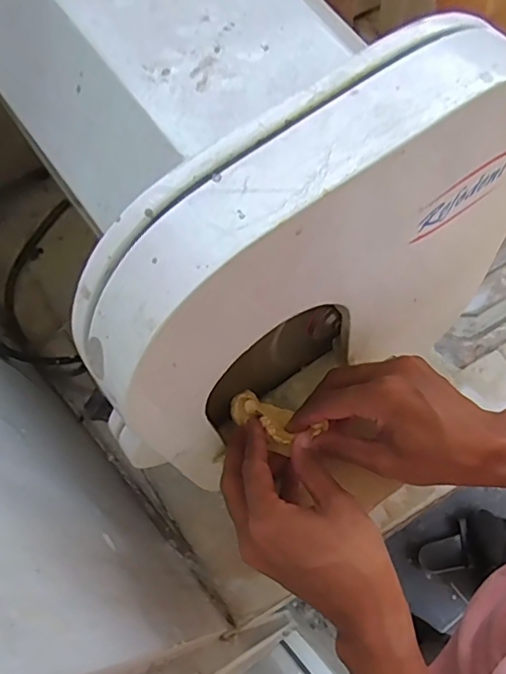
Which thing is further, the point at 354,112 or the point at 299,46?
the point at 299,46

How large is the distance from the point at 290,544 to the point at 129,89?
0.837 ft

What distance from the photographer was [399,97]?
248 millimetres

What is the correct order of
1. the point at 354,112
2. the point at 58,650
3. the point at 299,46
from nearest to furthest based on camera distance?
the point at 58,650, the point at 354,112, the point at 299,46

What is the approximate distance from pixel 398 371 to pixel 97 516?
0.240 m

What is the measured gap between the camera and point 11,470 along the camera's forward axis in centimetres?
31.0

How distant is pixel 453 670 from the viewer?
1.345ft

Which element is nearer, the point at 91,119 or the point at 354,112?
the point at 354,112

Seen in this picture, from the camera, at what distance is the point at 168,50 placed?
0.322 metres

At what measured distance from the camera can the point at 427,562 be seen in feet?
3.837

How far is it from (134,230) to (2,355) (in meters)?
0.332

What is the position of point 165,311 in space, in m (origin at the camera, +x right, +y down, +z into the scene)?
(-0.034, -0.006, 0.231)

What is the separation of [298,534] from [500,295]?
437 millimetres

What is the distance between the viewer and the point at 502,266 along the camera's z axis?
0.626 m

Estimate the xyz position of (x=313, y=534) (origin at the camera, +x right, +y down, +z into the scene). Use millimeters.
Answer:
(36, 119, 293)

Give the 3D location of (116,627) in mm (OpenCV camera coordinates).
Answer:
(-69, 150, 253)

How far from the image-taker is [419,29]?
266 mm

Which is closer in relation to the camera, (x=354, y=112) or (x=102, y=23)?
(x=354, y=112)

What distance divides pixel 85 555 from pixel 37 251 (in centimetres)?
49.6

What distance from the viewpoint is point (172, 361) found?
0.257 m

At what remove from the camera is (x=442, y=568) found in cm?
116.1

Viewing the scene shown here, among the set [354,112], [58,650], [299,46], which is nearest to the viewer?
[58,650]

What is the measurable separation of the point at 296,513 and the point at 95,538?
136 mm
